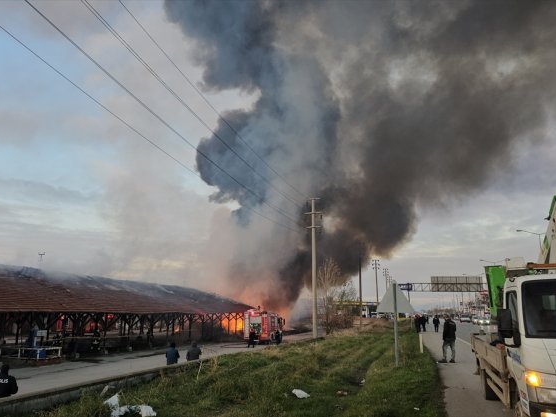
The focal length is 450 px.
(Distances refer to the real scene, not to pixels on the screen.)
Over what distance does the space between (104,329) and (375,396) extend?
858 inches

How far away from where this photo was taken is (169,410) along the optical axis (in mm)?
9297

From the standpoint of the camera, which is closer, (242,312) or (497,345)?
(497,345)

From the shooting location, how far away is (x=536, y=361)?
5641 millimetres

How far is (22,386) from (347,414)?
12.4 meters

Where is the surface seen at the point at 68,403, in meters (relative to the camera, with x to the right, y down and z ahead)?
(-4.48, 4.18, 9.43)

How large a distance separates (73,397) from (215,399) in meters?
3.12

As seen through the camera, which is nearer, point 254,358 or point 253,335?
point 254,358

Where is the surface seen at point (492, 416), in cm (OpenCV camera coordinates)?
(399, 389, 876)

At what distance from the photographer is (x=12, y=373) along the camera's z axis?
61.9 ft

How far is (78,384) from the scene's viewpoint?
33.1 feet

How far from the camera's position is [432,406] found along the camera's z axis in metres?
9.34

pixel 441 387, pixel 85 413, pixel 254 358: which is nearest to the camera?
pixel 85 413

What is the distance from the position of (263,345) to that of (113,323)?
459 inches

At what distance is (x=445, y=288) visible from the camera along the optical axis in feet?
257

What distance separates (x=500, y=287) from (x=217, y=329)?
118 ft

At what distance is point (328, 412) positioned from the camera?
9156 mm

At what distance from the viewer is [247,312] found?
3753 cm

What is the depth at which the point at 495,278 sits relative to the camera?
11.4 metres

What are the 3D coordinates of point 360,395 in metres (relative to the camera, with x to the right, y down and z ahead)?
(1.86, 4.27, 10.49)

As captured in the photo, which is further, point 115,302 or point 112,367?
point 115,302

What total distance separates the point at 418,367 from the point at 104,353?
2056 centimetres

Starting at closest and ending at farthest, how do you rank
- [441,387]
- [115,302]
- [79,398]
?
[79,398], [441,387], [115,302]
